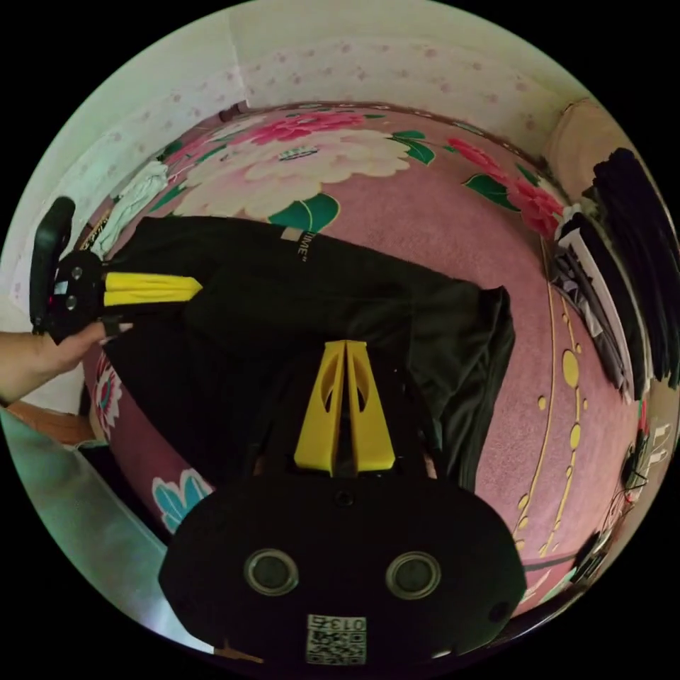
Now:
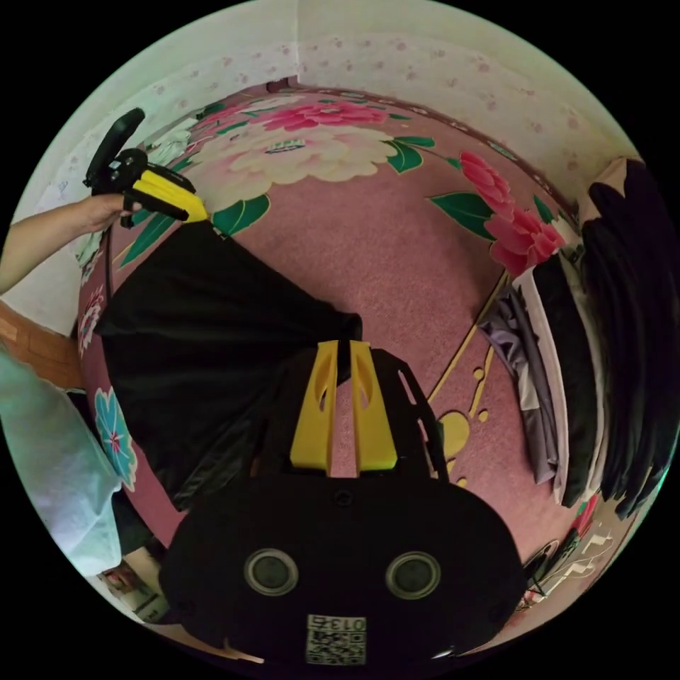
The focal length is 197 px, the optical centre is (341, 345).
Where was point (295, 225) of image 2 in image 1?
[382, 217]
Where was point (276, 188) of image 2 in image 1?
[329, 187]
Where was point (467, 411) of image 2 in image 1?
[571, 347]
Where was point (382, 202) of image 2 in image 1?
[437, 191]
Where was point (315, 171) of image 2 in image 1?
[356, 168]
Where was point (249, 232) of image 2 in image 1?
[336, 228]
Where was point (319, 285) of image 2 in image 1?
[446, 269]
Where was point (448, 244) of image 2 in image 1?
[501, 220]
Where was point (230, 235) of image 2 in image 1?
[311, 234]
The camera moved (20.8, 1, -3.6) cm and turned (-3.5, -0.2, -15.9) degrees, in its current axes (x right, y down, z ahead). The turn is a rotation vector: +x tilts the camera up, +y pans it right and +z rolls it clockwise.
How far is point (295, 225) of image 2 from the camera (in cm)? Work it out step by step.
In image 1: (382, 217)
Lens distortion: too large to triangulate
Estimated depth: about 30.6 cm
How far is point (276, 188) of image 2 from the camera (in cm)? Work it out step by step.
In image 1: (329, 187)
Lens distortion: too large to triangulate
Estimated depth: about 33.8 cm
